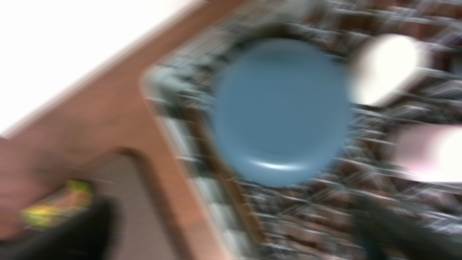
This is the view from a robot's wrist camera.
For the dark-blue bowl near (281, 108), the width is 180 mm.
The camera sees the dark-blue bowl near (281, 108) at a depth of 272 mm.
